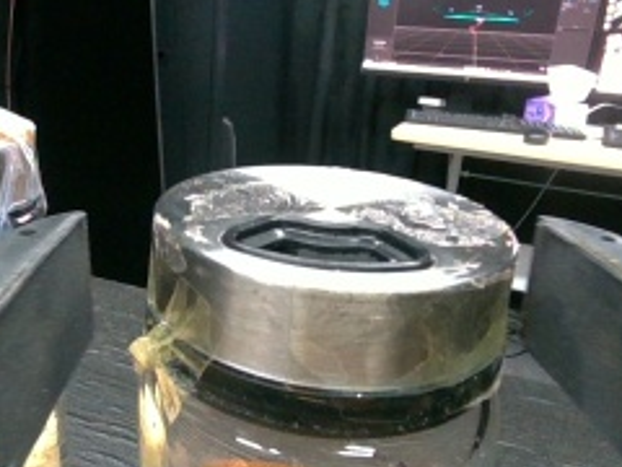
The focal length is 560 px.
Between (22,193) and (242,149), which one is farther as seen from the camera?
(242,149)

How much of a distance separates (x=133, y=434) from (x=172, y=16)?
1.381 meters

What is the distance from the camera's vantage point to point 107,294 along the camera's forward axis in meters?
0.273

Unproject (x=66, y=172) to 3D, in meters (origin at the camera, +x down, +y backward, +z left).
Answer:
(-0.155, -1.368, 0.623)

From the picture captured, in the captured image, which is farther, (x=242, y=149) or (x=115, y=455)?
(x=242, y=149)

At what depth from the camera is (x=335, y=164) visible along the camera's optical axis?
2.034 metres

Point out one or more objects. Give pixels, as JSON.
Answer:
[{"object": "round silver lid", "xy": [330, 284]}]

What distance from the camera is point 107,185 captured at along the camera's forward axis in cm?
136.3

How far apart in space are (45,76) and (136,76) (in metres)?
0.248

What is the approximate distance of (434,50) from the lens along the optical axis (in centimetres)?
159.2

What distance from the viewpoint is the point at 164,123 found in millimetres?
1479

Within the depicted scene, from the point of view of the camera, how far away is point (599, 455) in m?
0.203

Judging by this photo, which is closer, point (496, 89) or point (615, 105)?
point (615, 105)

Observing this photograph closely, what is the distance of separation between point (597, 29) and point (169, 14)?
1.099 meters

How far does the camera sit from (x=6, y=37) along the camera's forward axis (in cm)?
124.6

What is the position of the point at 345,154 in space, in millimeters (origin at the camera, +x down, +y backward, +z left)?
(-283, -2018, -119)

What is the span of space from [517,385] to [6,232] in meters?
0.202

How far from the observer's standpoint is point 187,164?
1.502 metres
